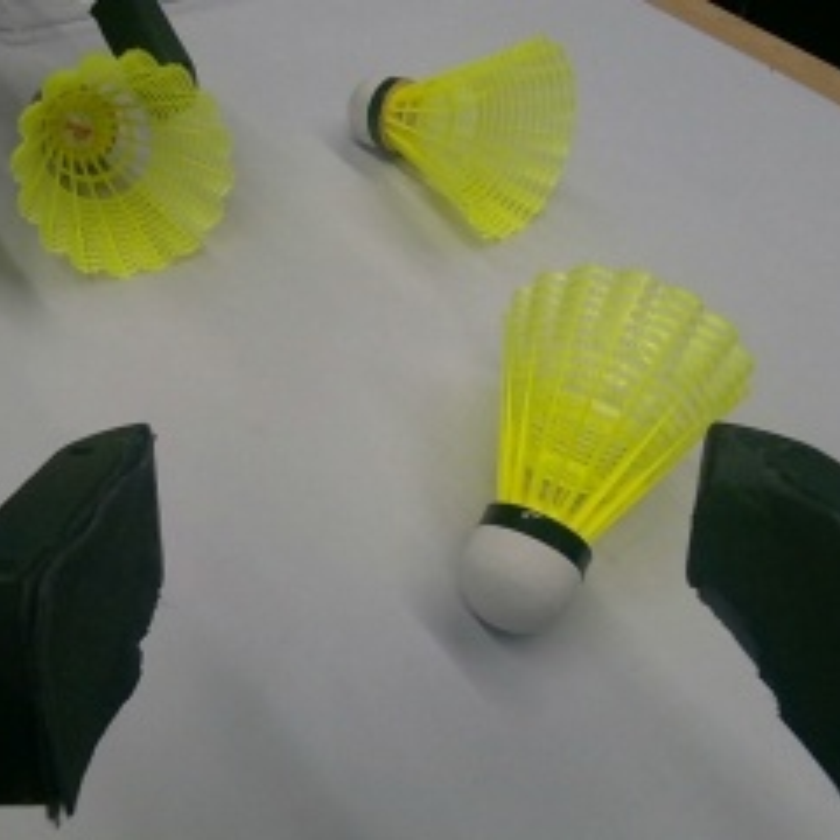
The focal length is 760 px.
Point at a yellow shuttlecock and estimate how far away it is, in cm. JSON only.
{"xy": [120, 162], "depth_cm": 23.3}
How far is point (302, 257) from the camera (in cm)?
25.4
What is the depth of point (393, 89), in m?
0.277
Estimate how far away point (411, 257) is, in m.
0.261
